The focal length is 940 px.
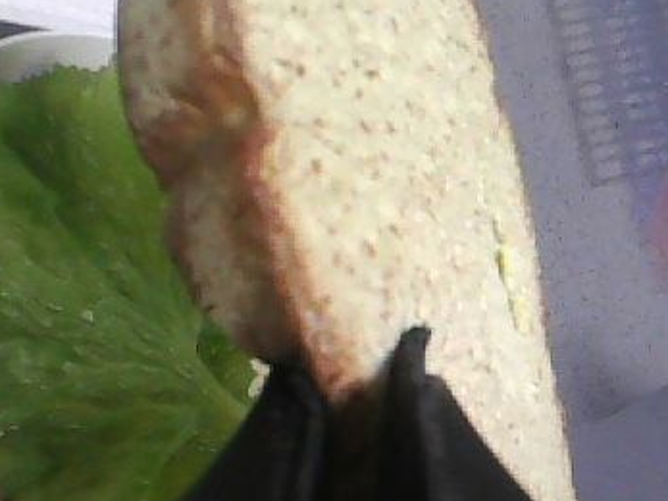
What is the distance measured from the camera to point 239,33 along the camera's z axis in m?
0.106

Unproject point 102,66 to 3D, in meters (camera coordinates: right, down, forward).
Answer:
(-0.066, -0.053, 0.272)

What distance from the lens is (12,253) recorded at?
0.221 m

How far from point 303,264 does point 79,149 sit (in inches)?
5.98

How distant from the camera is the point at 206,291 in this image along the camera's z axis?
11.5 centimetres

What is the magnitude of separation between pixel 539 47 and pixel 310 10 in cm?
48.5

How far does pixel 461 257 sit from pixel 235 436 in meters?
0.052

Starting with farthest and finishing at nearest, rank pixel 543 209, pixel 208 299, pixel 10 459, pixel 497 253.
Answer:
1. pixel 543 209
2. pixel 10 459
3. pixel 497 253
4. pixel 208 299

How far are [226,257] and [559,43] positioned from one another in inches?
20.97

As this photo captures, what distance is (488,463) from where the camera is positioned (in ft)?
0.314

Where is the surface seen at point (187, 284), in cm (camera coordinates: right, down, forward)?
(-1.8, 0.4, 11.7)

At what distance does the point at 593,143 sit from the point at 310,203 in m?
0.530

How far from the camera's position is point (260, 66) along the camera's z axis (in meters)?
0.108

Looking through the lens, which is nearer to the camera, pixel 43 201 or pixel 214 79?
pixel 214 79

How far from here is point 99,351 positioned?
0.228m

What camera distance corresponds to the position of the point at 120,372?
9.04 inches

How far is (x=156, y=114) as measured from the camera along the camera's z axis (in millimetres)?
112

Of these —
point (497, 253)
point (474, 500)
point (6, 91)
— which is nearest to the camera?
point (474, 500)

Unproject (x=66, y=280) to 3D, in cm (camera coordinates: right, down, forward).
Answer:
(-6.3, 0.7, 22.7)

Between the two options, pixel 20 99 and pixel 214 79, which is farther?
pixel 20 99

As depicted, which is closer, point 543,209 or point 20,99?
point 20,99

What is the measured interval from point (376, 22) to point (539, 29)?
0.481m

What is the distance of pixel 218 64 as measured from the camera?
10.6 centimetres
